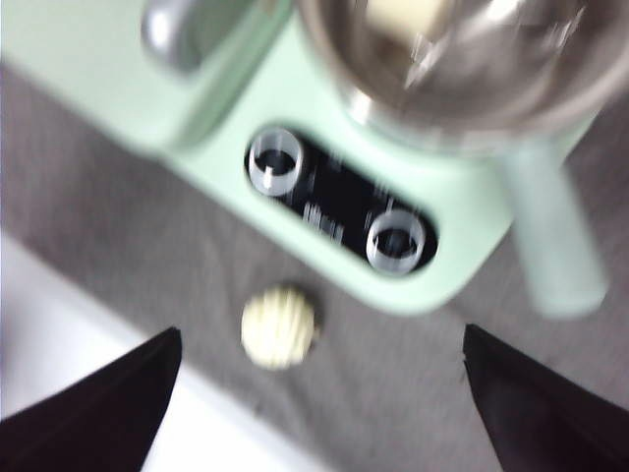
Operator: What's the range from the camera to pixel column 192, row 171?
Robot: About 29.1 centimeters.
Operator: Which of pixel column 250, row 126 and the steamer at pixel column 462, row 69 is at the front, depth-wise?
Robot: The steamer at pixel column 462, row 69.
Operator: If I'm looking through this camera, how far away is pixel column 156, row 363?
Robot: About 10.6 centimeters.
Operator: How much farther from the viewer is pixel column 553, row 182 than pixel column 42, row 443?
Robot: About 13.4 centimeters.
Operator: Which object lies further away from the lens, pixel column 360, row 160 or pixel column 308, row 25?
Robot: Pixel column 360, row 160.
